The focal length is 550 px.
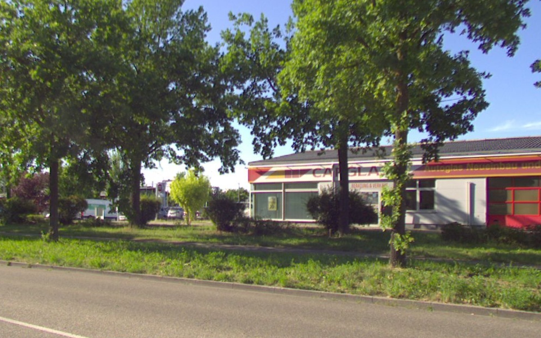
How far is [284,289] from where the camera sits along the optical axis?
11.2 meters

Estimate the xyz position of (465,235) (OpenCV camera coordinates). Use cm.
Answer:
(670, 228, 2028)

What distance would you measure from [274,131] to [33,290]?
1308 cm

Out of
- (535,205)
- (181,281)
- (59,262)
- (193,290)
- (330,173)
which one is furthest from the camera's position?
(330,173)

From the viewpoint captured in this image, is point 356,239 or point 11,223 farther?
point 11,223

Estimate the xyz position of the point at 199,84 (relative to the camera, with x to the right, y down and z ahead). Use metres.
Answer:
(-3.32, -3.78, 25.29)

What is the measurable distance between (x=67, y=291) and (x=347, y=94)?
806cm

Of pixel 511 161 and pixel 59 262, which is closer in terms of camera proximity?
pixel 59 262

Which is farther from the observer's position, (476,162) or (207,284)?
(476,162)

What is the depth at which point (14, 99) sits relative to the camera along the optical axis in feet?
52.3

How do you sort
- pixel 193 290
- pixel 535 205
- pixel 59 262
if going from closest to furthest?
pixel 193 290
pixel 59 262
pixel 535 205

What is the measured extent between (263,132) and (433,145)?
7.51m

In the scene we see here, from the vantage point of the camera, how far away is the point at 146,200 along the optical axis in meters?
29.4

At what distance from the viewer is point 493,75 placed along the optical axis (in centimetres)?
1189

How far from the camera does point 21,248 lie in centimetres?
1786

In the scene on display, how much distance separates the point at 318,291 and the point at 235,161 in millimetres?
19674

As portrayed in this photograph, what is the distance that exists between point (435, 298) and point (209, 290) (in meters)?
4.38

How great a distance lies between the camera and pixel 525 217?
29557 mm

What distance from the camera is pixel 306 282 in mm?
11559

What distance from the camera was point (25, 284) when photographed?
11.3 meters

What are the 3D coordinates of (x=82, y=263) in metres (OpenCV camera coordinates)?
(-5.27, 2.57, 14.59)

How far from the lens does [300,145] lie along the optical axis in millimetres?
24682

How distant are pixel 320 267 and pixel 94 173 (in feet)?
27.2
